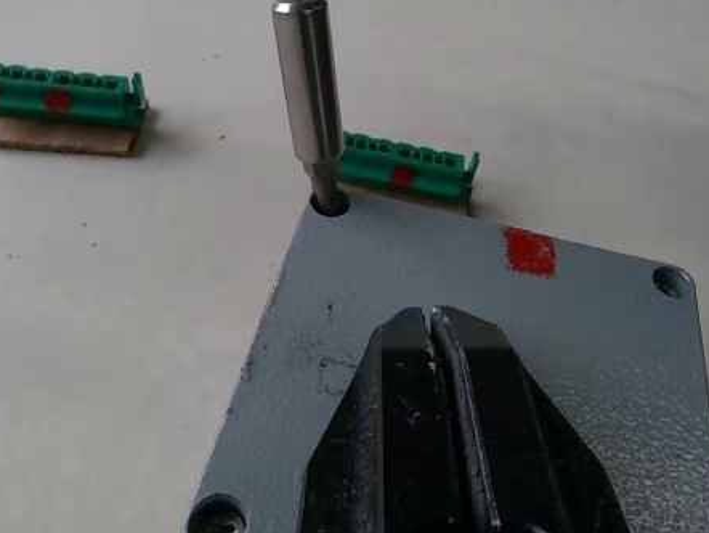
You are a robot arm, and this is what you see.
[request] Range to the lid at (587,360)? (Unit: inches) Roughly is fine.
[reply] Its depth is about 4 inches.
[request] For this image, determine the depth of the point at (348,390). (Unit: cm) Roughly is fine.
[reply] Somewhere near 9 centimeters.
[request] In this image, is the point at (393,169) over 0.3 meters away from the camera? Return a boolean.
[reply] False
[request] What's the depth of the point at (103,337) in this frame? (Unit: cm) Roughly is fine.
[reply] Maybe 16 centimeters.
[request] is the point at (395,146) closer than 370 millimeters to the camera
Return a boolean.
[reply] True
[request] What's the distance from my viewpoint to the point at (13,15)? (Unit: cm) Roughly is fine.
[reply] That's 24 centimeters.
